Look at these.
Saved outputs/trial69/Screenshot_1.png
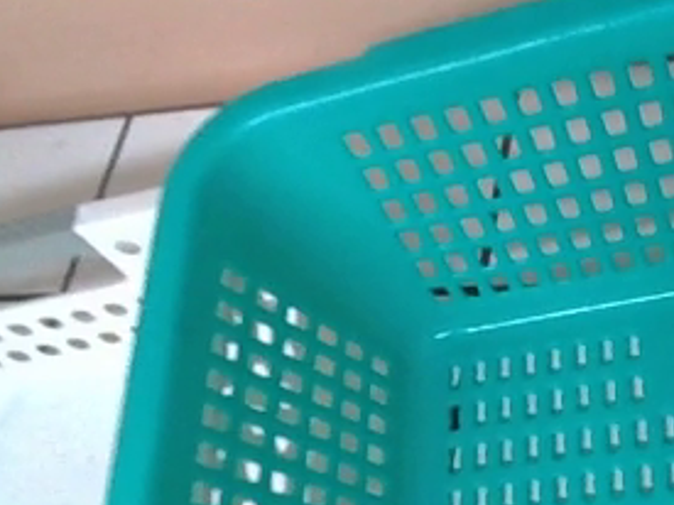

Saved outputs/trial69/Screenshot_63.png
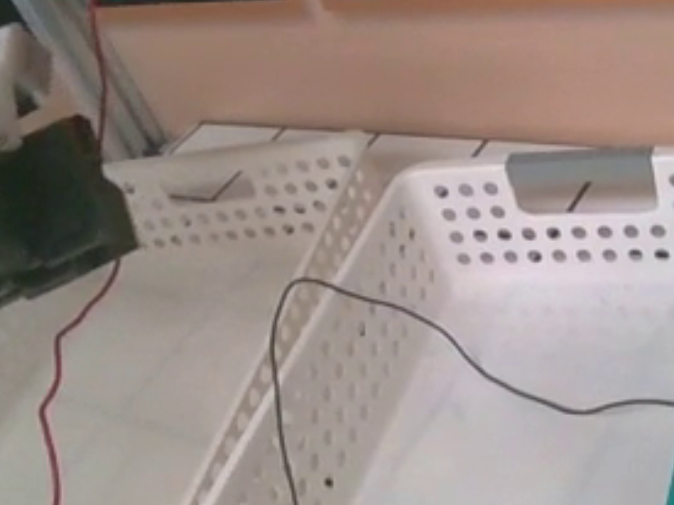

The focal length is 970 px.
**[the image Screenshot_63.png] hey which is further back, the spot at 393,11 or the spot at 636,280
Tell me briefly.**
My answer is the spot at 393,11.

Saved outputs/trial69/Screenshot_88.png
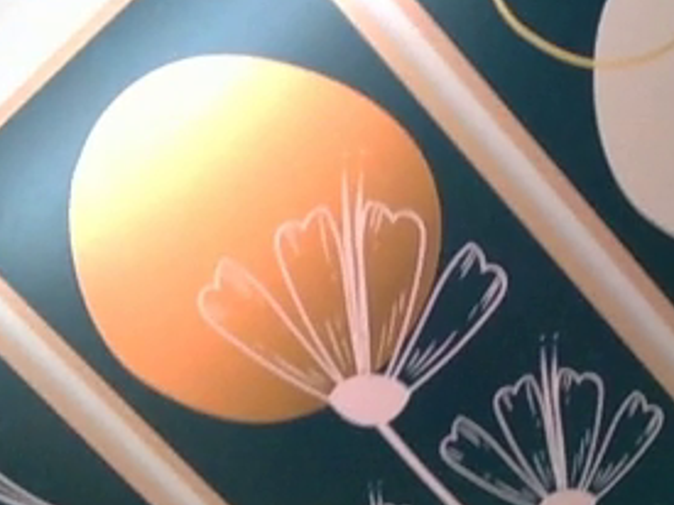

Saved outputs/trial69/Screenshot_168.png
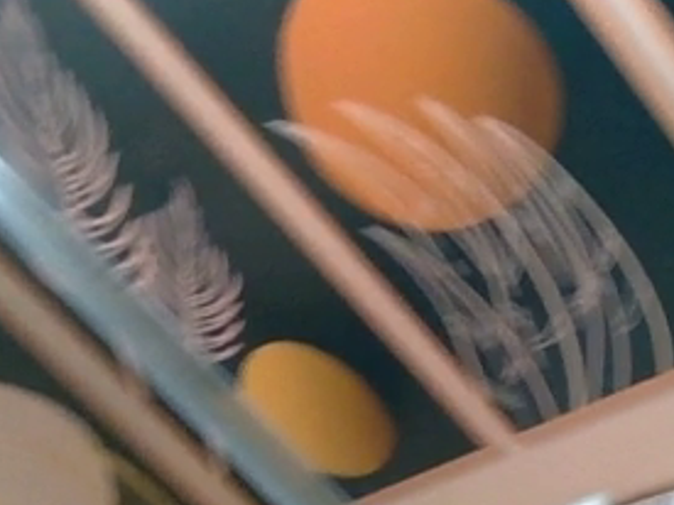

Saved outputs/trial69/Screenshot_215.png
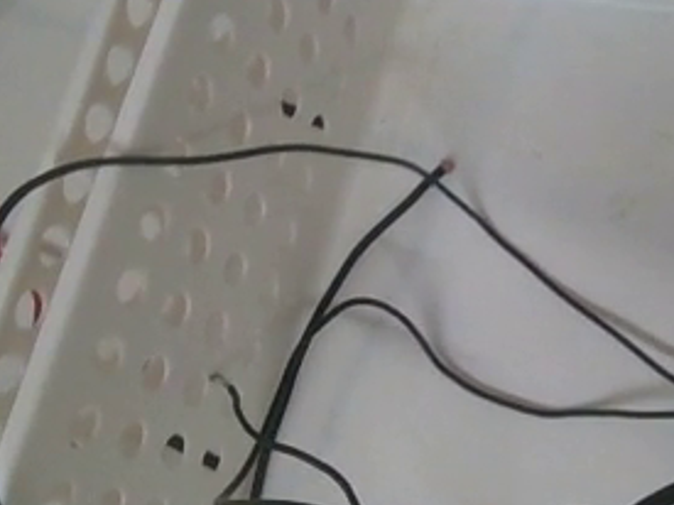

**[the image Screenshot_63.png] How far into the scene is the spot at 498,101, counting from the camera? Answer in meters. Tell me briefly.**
Approximately 0.679 m.

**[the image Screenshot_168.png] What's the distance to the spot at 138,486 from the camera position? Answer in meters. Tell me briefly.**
Roughly 0.977 m from the viewpoint.

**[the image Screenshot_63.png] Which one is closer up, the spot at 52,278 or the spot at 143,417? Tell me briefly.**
Closer: the spot at 52,278

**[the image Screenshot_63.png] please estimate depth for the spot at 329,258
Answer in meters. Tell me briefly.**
0.547 m from the camera.

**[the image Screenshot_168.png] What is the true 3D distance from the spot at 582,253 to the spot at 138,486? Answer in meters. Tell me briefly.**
~0.501 m

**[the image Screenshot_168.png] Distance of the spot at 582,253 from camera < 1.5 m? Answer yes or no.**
Yes.

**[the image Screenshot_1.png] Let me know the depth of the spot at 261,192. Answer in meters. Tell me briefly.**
The depth is 0.293 m.

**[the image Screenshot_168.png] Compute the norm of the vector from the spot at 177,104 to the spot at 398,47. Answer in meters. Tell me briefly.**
Roughly 0.226 m.

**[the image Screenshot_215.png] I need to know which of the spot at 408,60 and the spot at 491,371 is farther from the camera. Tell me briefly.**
The spot at 408,60 is more distant.

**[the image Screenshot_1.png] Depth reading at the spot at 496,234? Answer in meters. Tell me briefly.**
Roughly 0.305 m.

